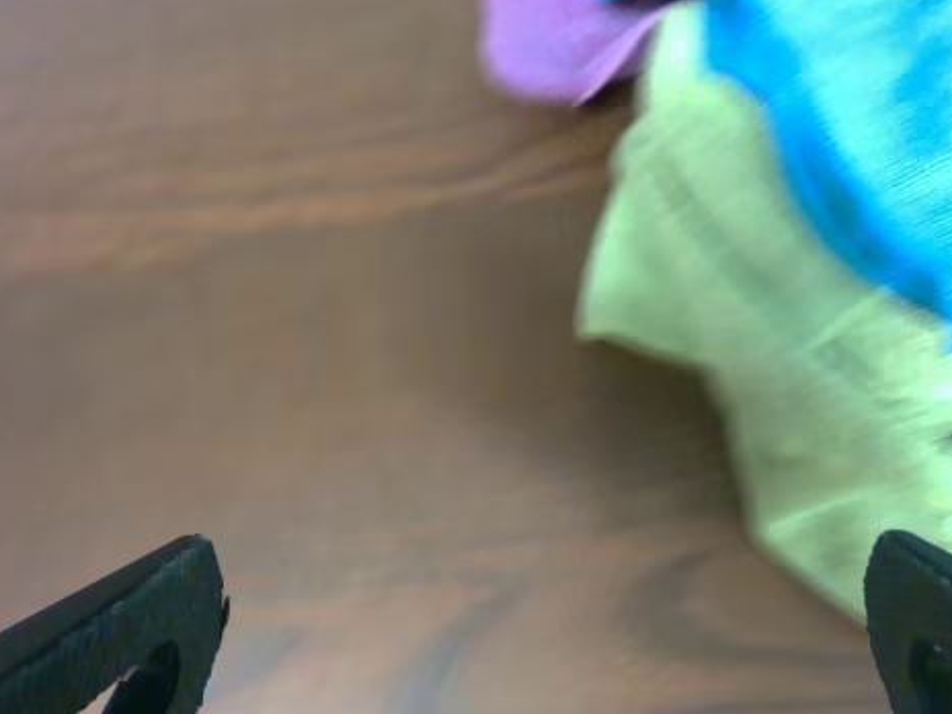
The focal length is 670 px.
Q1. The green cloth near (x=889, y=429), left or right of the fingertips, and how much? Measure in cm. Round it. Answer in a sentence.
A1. The lateral shift required before the jaws line up with the green cloth near (x=889, y=429) is 12 centimetres right.

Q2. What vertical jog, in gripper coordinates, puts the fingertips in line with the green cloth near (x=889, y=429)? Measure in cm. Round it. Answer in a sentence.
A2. For the arm to point straight at the green cloth near (x=889, y=429), its up/down shift in the gripper's frame is 5 centimetres down.

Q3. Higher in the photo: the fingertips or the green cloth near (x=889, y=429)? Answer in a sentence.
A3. The green cloth near (x=889, y=429) is higher in the photo.

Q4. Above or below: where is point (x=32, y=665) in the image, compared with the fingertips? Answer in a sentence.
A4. Point (x=32, y=665) appears below the fingertips in the image.

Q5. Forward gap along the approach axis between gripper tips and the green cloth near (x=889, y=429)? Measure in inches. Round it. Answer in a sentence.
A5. The fingertips would come level with the green cloth near (x=889, y=429) after a forward move of 5 inches.

